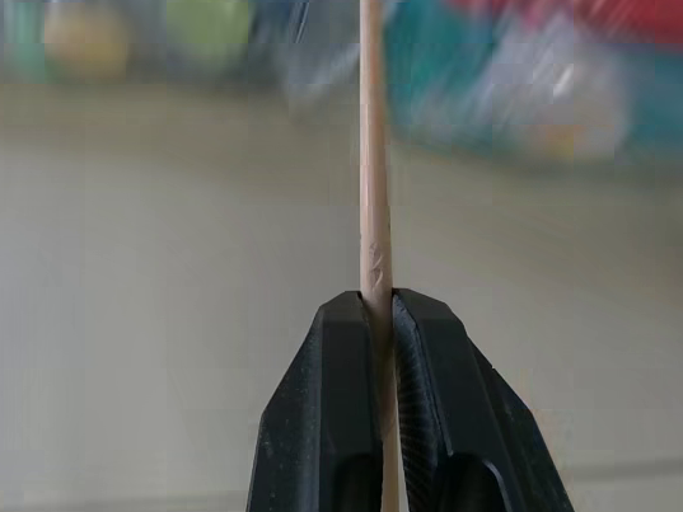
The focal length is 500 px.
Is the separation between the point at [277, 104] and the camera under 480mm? Yes
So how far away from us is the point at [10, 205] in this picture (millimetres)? ~199mm
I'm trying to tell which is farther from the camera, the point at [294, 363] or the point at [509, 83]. The point at [509, 83]
